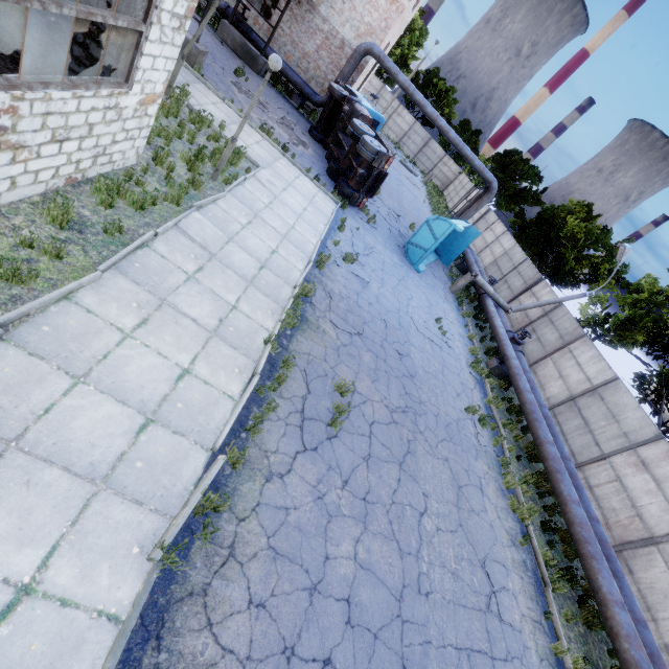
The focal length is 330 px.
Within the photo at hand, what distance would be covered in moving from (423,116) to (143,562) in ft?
193

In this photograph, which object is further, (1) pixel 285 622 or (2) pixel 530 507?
(2) pixel 530 507

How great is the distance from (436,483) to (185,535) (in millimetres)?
5892

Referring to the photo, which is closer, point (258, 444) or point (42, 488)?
point (42, 488)

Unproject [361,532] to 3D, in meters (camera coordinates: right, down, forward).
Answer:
(0.47, 3.47, 5.85)

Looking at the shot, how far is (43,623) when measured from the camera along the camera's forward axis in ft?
10.1

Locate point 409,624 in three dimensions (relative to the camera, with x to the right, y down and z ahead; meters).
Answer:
(1.21, 4.71, 5.43)

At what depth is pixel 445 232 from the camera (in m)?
16.0

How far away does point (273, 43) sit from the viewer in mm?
21125

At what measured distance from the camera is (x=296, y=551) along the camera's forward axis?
4934mm

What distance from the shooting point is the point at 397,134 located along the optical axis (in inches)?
1747

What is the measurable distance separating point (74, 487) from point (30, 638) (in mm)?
1270

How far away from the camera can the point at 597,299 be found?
22766mm

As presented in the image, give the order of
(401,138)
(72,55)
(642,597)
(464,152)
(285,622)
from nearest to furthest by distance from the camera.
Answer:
(285,622) < (72,55) < (642,597) < (464,152) < (401,138)

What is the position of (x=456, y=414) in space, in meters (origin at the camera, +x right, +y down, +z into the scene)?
(3.93, 2.58, 10.80)

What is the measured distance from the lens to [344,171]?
1673 centimetres

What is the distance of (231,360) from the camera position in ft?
20.4

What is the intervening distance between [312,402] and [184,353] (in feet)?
8.62

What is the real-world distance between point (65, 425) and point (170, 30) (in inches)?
262

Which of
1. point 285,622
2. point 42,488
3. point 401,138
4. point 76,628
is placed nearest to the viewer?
point 76,628

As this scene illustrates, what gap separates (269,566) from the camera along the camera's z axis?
458cm

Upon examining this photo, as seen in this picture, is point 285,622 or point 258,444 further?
point 258,444

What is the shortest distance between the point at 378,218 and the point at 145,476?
17.1 m
